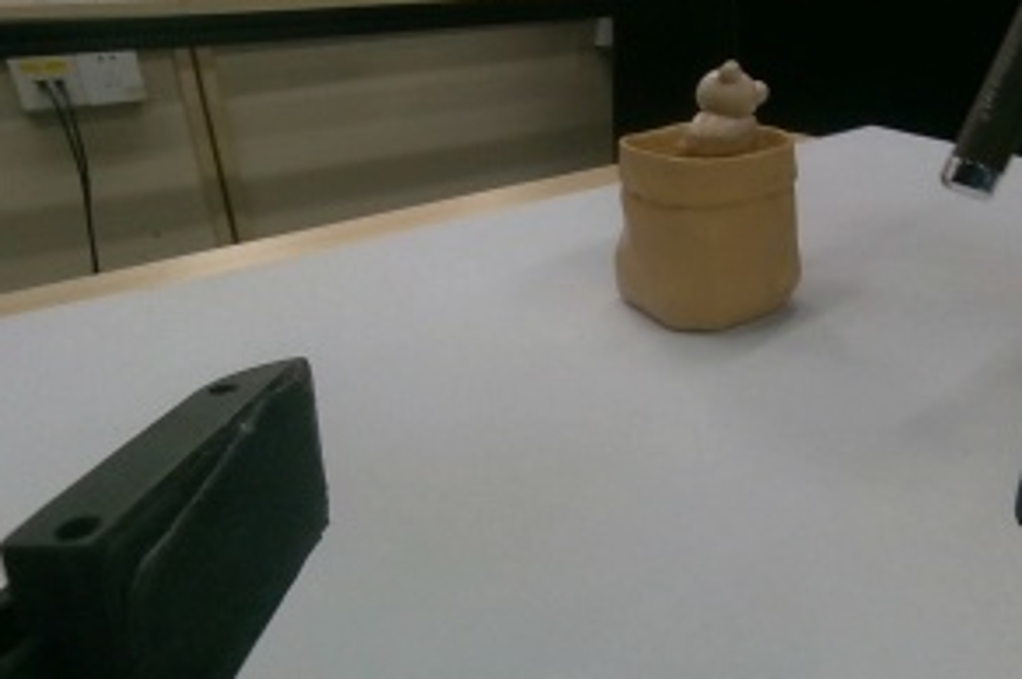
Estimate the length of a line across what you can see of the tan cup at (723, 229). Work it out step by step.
Real size ≈ 7.5 cm
Opposite edges: (624, 229), (796, 229)
Apparent size = 796 - 624 = 172 px
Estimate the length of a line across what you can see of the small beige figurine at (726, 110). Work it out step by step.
Real size ≈ 2.7 cm
Opposite edges: (697, 103), (754, 118)
Apparent size = √((754 - 697)² + (118 - 103)²) = 59 px
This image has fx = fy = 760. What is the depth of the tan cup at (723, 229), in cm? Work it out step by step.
Depth = focal length · real size / apparent size = 760 · 7.5 / 172 = 33.1 cm
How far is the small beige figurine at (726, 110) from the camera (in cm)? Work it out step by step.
Depth = focal length · real size / apparent size = 760 · 2.7 / 59 = 34.8 cm
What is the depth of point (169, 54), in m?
1.28
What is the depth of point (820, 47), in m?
1.27
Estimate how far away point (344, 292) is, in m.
0.38
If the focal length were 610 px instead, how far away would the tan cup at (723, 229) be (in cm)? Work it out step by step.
Depth = focal length · real size / apparent size = 610 · 7.5 / 172 = 26.6 cm
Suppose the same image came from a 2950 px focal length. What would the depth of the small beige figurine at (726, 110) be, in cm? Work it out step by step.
Depth = focal length · real size / apparent size = 2950 · 2.7 / 59 = 135.0 cm
